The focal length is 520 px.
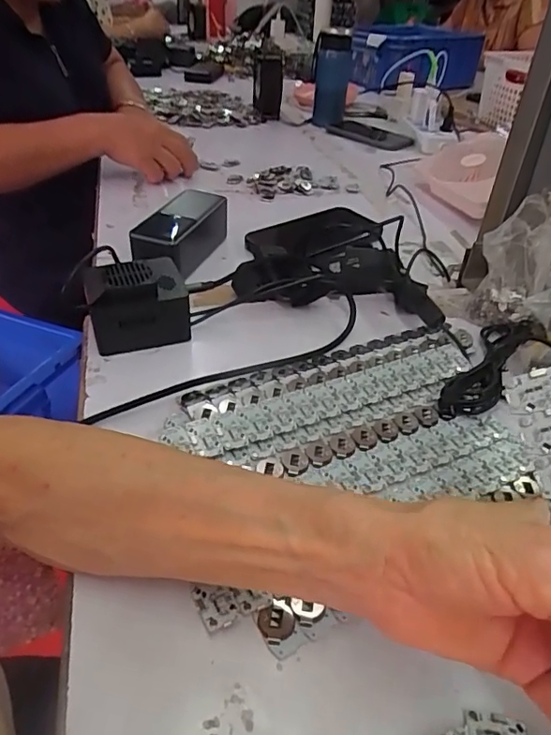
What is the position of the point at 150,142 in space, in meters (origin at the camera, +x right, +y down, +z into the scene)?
(-0.173, -0.312, 0.720)

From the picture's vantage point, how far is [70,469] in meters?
0.251

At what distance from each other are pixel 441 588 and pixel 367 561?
0.092 ft

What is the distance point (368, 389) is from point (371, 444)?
0.170ft

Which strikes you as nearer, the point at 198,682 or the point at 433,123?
the point at 198,682

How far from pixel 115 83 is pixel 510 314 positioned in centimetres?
92.6

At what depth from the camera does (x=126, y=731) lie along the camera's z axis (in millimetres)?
219

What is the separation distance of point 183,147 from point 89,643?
662 millimetres

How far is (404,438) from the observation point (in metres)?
0.358

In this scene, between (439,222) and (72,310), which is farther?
(72,310)

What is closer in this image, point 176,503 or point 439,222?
point 176,503

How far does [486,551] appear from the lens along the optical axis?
0.174m

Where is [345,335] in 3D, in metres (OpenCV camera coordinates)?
(0.061, -0.028, 0.453)

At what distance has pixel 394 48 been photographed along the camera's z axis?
1317mm

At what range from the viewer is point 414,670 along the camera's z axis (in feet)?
0.799

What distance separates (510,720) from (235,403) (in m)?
0.229

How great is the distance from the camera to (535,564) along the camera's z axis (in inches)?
6.57

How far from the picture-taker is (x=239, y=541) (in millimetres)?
223

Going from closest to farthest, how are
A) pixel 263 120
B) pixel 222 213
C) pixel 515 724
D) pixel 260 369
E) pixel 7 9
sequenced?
pixel 515 724
pixel 260 369
pixel 222 213
pixel 7 9
pixel 263 120

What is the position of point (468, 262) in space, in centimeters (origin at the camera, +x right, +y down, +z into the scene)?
(20.2, -10.9, 54.6)

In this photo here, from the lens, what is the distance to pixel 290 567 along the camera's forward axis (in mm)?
215

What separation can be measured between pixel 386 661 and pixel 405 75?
1159 mm

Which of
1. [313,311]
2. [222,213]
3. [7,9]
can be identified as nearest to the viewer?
[313,311]
